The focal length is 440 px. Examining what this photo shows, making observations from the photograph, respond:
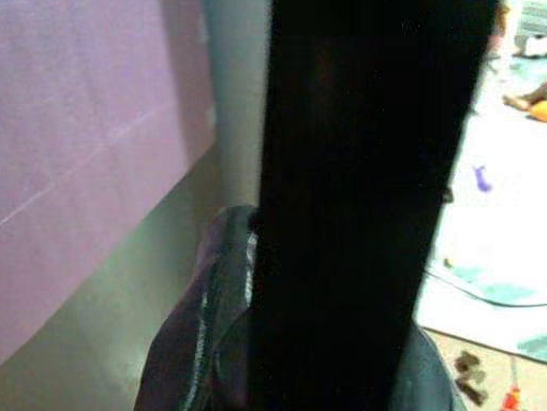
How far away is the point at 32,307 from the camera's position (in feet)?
1.303

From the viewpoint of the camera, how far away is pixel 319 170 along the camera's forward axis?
0.054 metres

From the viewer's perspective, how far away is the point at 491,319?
3.142 ft

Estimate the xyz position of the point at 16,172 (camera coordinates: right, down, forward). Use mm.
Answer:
(-218, -28, 361)

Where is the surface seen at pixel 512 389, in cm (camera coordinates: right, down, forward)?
(45.8, 35.3, 84.4)

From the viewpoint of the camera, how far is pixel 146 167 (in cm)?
54.2

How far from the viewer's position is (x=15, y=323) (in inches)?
15.02

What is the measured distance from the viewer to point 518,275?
105.0 cm

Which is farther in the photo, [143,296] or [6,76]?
[143,296]

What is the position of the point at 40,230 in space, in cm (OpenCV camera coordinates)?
(-21.6, 2.3, 39.2)

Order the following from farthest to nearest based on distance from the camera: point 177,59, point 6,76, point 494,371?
point 494,371 → point 177,59 → point 6,76

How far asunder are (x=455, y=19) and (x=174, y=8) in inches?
22.47

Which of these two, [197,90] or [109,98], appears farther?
[197,90]

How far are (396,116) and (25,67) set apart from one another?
1.280ft

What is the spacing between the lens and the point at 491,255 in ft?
3.596

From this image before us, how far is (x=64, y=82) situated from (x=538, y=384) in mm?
958

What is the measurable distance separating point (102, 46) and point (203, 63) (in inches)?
8.69

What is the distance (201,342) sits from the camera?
6.3 centimetres

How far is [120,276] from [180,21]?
33.9 cm

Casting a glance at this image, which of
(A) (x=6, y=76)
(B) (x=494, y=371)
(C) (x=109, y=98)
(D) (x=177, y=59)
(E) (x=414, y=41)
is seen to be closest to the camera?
(E) (x=414, y=41)

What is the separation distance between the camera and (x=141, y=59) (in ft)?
1.644

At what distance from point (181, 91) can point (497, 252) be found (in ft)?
2.929

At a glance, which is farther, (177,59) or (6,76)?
(177,59)
